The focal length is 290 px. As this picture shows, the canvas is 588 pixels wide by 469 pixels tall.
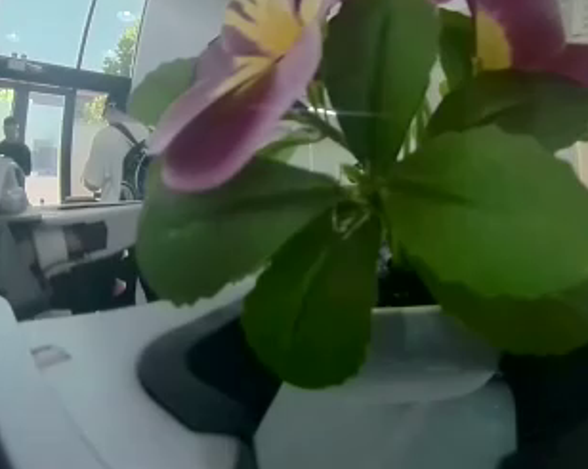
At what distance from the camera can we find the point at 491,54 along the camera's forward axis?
58 mm

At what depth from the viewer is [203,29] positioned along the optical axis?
14.070 feet

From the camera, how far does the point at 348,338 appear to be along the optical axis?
7.9cm

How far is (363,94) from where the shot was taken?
7.4 centimetres

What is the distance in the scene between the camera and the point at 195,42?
432.2 centimetres

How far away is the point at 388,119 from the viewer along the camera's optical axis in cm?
7.4

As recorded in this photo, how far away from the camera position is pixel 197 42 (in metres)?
4.33

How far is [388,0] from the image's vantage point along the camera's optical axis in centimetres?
6.1

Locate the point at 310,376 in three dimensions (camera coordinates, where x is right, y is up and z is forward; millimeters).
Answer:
(3, -40, 83)

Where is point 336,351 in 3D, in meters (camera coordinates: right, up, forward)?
(0.010, -0.032, 0.080)

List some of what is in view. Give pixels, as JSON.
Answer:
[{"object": "blooms", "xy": [277, 27]}]
